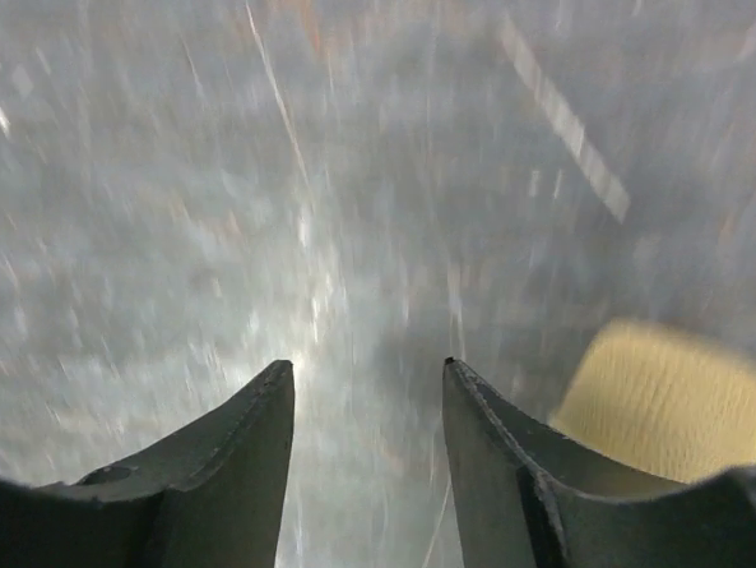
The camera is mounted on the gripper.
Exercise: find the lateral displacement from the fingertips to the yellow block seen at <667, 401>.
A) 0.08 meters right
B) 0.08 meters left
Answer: A
